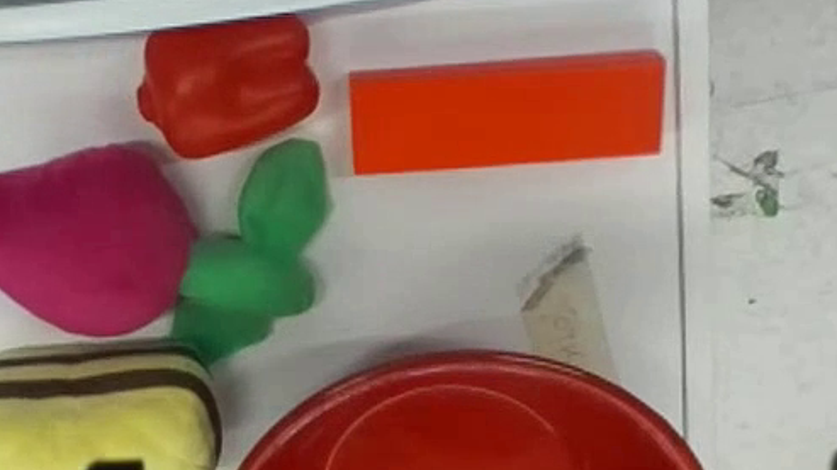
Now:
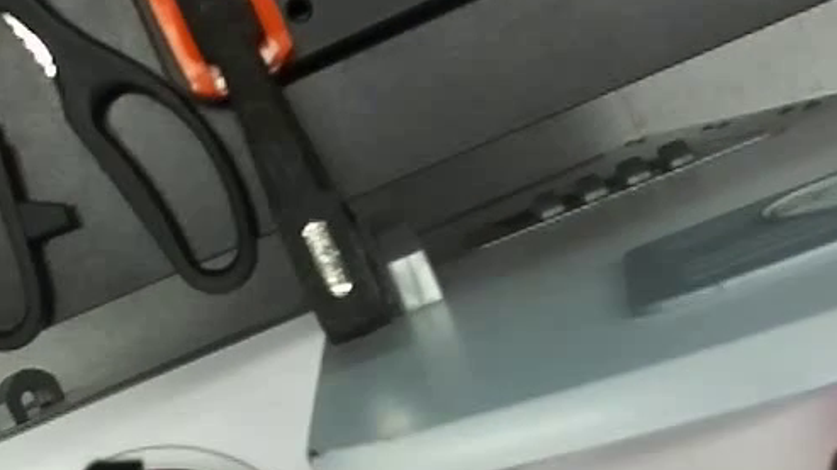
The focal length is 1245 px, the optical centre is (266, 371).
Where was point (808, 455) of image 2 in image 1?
[121, 79]
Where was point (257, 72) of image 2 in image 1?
out of view
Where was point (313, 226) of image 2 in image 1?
out of view
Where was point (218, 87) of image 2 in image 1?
out of view
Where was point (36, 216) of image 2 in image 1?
out of view
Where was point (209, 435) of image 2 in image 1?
out of view
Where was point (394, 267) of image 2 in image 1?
out of view
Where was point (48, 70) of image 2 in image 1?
out of view
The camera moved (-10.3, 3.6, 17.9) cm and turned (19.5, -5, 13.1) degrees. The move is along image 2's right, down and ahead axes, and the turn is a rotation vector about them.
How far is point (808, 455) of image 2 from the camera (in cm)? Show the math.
Same point in image 1: (121, 79)
Lens distortion: small
Without the rotation = (121, 79) rotated by (-19.5, 5, -13.1) degrees = (219, 533)
Parallax in x = 219 − 808 = -589 px
Pixels from centre = 219 − 266 = -47 px
Depth = (focal length × move right − pixels from centre × move ahead) ÷ parallax = (1245 × (-10.3) − (-47) × 17.9) ÷ (-589) = (-12823.5 − (-841.3)) ÷ (-589) = -11982.2 ÷ (-589) = 20.3 cm
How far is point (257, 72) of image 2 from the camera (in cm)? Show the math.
Same point in image 1: out of view, so can't triangulate
Depth ≈ 29.2 cm
